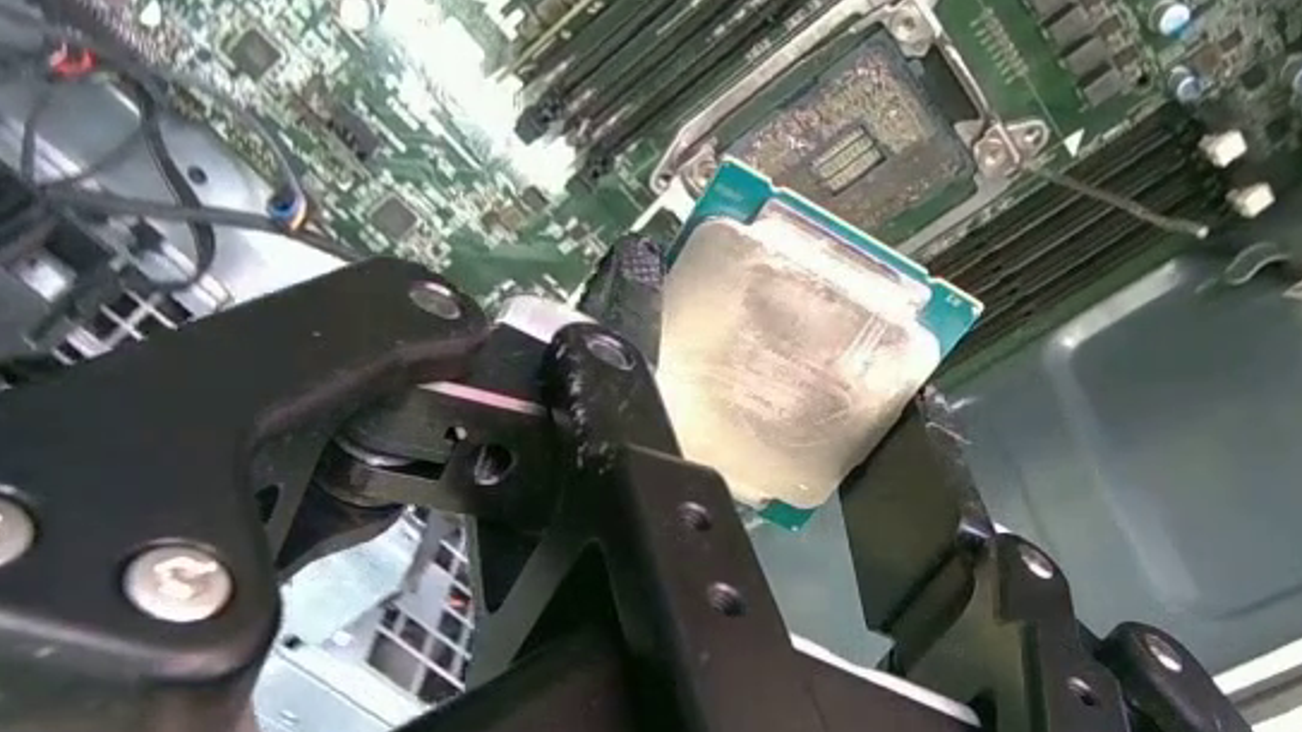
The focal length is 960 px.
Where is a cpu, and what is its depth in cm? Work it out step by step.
Pixel: (787, 366)
Endpoints: (671, 246), (889, 427)
Size in pixels = sqrt((889 - 671)**2 + (427 - 246)**2) = 283 px
Physical size ~ 4.4 cm
Depth = focal length * physical size / size in pixels = 960 * 4.4 / 283 = 14.9 cm
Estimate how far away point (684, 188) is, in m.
0.282
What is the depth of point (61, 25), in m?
0.260
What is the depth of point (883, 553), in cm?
14.0
